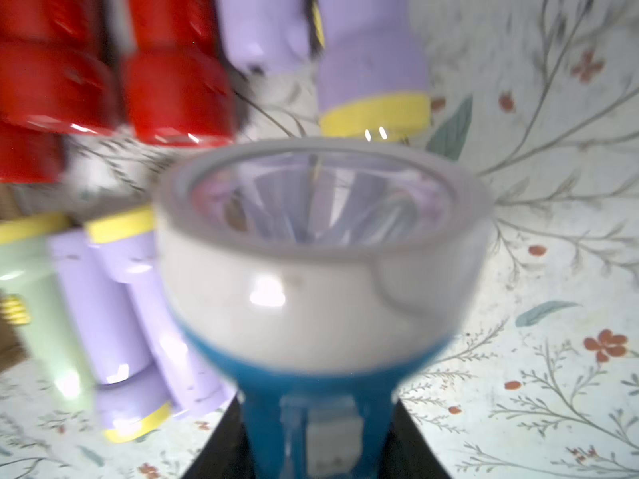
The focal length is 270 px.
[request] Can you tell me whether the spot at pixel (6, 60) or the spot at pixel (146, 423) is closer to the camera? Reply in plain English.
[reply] The spot at pixel (6, 60) is the nearer one.
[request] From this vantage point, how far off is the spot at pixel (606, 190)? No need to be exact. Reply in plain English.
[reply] Close to 0.13 m.
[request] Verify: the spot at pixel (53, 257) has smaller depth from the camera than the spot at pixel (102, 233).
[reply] Nope
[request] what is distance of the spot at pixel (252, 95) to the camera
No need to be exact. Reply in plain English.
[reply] About 0.15 m from the camera.
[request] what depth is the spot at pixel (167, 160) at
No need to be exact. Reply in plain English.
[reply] Maybe 0.16 m.
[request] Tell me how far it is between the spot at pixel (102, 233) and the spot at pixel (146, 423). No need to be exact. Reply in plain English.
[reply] roughly 0.11 m
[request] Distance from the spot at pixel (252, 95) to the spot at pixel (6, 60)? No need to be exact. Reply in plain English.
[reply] roughly 0.11 m
